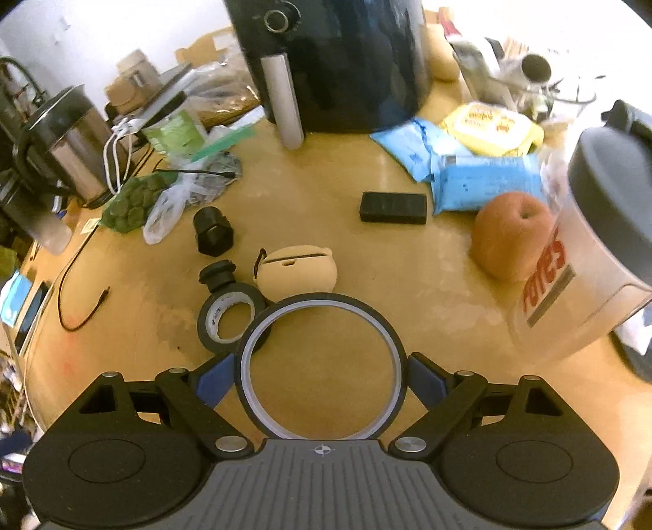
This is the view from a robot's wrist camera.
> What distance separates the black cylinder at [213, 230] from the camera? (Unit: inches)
12.2
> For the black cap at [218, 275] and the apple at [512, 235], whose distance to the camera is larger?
black cap
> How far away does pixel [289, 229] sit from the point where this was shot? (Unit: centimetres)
33.2
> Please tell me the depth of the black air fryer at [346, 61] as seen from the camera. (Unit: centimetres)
29.8
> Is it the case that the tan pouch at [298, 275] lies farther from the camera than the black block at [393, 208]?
No
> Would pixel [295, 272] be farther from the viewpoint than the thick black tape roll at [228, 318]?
No
